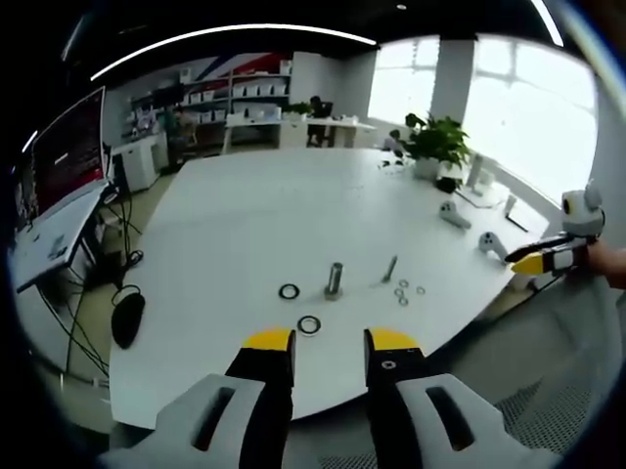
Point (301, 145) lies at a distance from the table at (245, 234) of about 111.5in.
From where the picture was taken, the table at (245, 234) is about 17.9in away.
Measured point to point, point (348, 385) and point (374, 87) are 192.1in apart.
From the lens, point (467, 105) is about 72.0in away.
